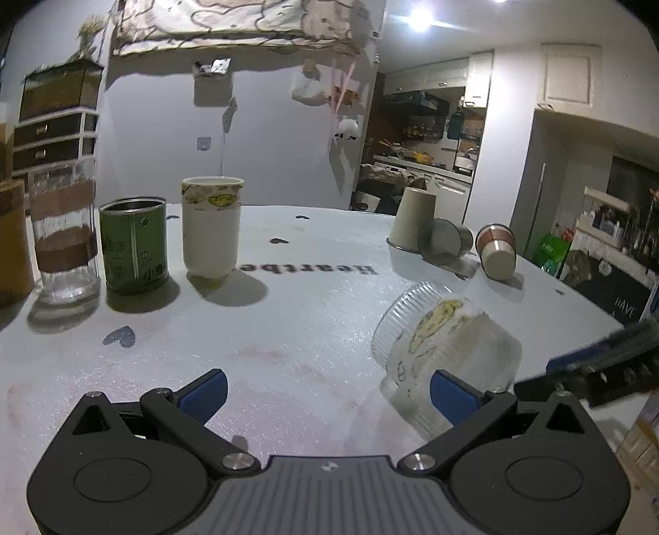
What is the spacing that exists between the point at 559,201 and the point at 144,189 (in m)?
2.449

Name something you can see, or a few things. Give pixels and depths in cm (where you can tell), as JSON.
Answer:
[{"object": "upside-down beige cup", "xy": [414, 218], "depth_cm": 47.7}, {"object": "green tin", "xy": [134, 244], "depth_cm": 23.2}, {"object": "clear ribbed glass cup", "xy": [444, 350]}, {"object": "white cup", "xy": [212, 226], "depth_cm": 26.7}, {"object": "white table", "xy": [288, 329], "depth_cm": 24.6}]

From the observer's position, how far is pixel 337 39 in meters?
0.879

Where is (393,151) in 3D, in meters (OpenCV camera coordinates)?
(0.703, -1.598, 2.977)

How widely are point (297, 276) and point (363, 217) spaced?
1.259 feet

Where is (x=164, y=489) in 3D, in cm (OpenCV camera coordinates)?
(-3.2, 3.7, 4.6)

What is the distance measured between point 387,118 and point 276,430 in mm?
3696

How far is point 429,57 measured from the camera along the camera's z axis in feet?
6.409

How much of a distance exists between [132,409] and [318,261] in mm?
323

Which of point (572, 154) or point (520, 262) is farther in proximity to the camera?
point (572, 154)

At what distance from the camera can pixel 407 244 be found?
1.615ft

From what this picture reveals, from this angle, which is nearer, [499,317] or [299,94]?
[499,317]

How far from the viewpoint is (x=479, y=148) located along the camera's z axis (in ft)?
6.247

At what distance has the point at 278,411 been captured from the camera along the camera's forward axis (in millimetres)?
170

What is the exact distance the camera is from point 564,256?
4.388 ft

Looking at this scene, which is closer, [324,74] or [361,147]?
[324,74]

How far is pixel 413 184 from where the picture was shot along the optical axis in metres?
1.438

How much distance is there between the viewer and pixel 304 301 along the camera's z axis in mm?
293
